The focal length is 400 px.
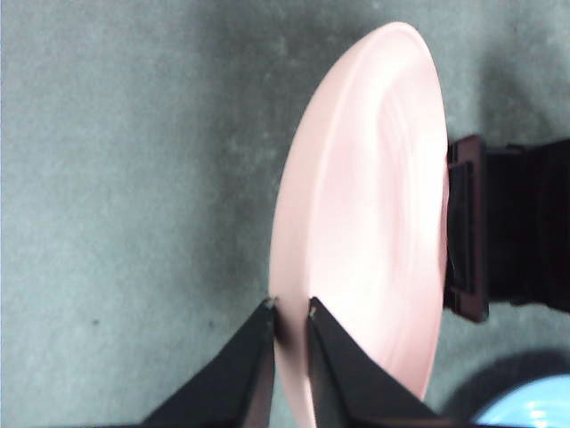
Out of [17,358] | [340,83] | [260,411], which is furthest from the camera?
[17,358]

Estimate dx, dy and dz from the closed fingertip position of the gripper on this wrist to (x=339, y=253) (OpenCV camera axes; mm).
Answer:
(20, -13, 53)

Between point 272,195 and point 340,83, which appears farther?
point 272,195

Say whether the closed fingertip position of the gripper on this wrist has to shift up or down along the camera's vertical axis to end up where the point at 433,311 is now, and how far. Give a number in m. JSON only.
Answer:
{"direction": "down", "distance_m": 0.031}

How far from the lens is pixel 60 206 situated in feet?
0.868

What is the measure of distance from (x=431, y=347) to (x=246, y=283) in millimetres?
125

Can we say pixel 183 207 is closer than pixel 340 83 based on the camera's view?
No

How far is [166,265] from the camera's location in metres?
0.273

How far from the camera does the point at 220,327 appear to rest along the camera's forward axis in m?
0.277

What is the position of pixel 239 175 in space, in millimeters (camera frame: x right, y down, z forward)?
(-37, -27, 281)

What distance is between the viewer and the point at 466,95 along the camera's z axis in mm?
308

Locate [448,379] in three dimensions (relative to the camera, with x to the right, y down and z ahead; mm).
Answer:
(115, 122, 300)

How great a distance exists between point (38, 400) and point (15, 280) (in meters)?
0.079

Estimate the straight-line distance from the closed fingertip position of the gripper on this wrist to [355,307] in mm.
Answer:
75

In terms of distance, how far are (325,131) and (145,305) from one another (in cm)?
20.4

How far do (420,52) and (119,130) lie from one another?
0.193m

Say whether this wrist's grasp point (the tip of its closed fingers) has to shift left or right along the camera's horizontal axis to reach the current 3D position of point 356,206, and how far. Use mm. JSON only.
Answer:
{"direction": "right", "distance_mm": 30}

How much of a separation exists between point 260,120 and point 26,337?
0.684ft

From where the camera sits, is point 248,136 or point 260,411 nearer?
point 260,411

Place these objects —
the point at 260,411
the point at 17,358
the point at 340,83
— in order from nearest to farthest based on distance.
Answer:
the point at 260,411 → the point at 340,83 → the point at 17,358

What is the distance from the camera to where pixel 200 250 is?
0.908 feet

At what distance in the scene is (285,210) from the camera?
4.76 inches

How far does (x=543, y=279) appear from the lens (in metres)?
0.274

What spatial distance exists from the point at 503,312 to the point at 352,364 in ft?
0.888

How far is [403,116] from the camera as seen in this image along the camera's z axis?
0.225m

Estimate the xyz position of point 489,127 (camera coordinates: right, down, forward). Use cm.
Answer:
(15.0, -6.6, 30.9)

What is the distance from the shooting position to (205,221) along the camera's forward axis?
0.910 ft
